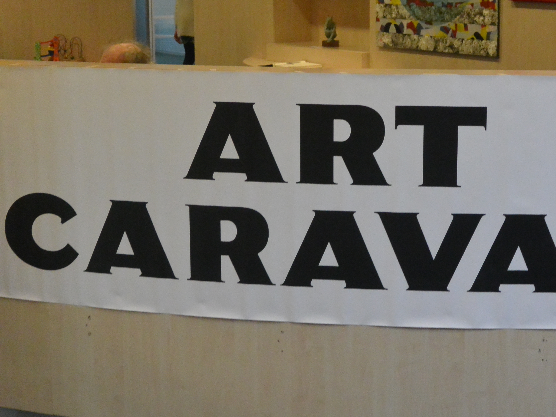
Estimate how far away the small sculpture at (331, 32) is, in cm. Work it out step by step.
Edge pixels: (330, 16), (330, 47)
Real size ≈ 19.0 cm
Size in pixels = 47 - 16 = 31 px
Focal length ≈ 1180 px
Distance from the camera = focal length * real size / size in pixels = 1180 * 19.0 / 31 = 723.2 cm
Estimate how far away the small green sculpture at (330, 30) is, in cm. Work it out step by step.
Edge pixels: (330, 16), (330, 47)
Real size ≈ 19.0 cm
Size in pixels = 47 - 16 = 31 px
Distance from the camera = focal length * real size / size in pixels = 1180 * 19.0 / 31 = 723.2 cm
